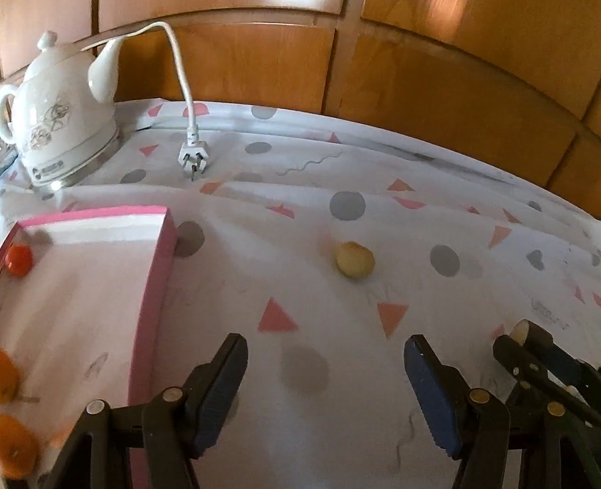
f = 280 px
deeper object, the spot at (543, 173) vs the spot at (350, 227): The spot at (543, 173).
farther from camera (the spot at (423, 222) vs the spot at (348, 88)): The spot at (348, 88).
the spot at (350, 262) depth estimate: 19.6 centimetres.
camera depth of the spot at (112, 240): 19.2 centimetres.
